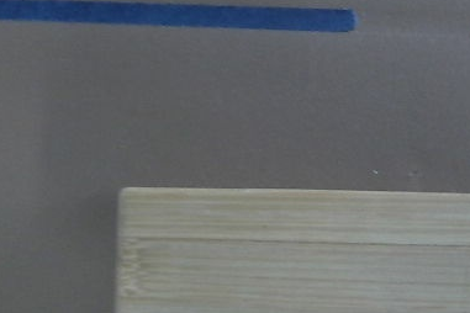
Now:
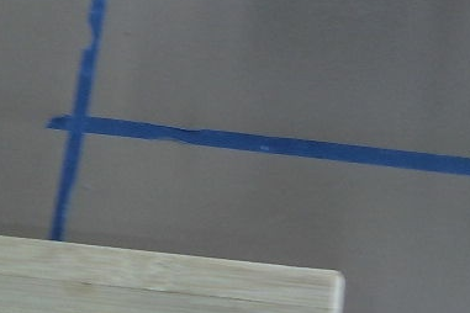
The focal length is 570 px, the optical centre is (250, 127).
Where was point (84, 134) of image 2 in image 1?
out of view
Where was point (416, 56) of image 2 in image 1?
out of view
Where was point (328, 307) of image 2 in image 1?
out of view
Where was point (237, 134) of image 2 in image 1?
out of view
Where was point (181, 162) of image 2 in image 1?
out of view
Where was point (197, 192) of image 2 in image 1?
out of view
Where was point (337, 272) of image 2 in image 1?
out of view
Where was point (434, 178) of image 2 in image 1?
out of view
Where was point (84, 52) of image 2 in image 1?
out of view
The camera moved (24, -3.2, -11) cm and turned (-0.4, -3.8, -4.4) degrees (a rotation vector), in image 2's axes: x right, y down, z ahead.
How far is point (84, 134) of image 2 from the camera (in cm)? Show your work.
Same point in image 1: out of view, so can't triangulate
Depth ≈ 34.1 cm
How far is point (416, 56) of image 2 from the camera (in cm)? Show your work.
Same point in image 1: out of view, so can't triangulate
Depth ≈ 32.6 cm
